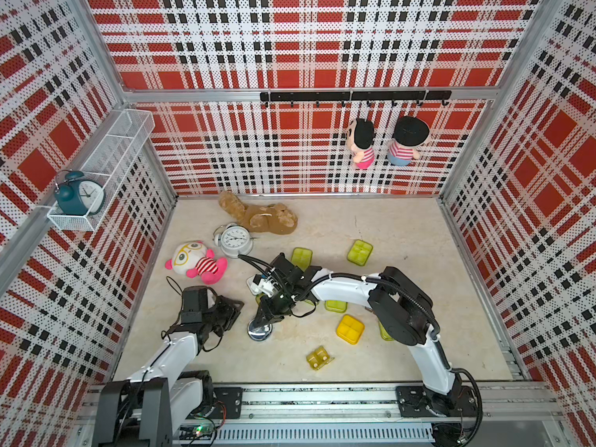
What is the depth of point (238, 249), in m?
1.02
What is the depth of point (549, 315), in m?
0.77
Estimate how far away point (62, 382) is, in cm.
69.2
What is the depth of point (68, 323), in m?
0.71
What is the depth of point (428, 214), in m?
1.20
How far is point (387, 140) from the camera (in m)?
1.09
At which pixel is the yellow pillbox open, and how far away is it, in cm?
(350, 330), 86.5 cm
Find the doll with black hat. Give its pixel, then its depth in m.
(410, 132), 0.946 m
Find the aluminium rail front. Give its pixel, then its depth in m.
(542, 401), 0.762 m
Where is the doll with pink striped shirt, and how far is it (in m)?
(360, 138), 0.973 m
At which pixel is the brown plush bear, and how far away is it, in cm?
(275, 218), 103.5 cm
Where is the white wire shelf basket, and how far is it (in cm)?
(90, 197), 66.3 cm
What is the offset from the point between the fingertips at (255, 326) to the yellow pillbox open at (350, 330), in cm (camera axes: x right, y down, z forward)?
28.1, 1.8, 2.5
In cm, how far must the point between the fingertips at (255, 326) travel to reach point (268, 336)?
4.9
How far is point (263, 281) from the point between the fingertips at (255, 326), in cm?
13.3
